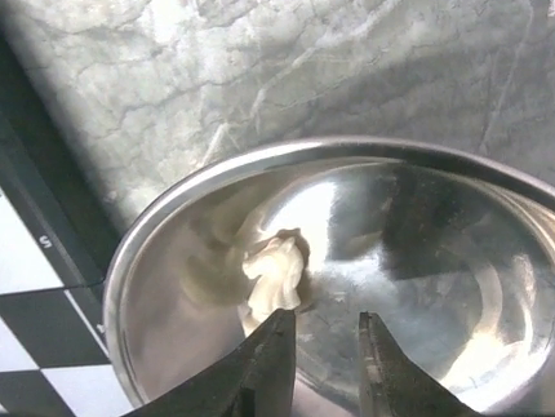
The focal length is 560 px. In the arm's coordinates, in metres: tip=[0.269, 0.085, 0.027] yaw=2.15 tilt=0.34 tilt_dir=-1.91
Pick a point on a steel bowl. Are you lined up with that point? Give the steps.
Steel bowl: at (519, 298)
Where the gripper would land: (339, 282)
Gap right in the image ≈ 0.051 m
Gap up in the image ≈ 0.001 m
Image right, in the arm's axes = (cos(yaw), sin(yaw)) = (cos(2.15), sin(2.15)) = (-0.547, 0.837)
Image up, in the arm's axes = (-sin(yaw), cos(yaw)) = (-0.837, -0.547)
Move = gap right * image right + gap up * image up = 0.051 * (-0.547, 0.837) + 0.001 * (-0.837, -0.547) = (-0.029, 0.042) m
New position = tip + move = (0.269, 0.085) + (-0.029, 0.042) = (0.240, 0.127) m
Length of the move = sqrt((-0.029)^2 + 0.042^2) = 0.051 m
Lined up (within 0.02 m)? 0.051 >= 0.02, so no
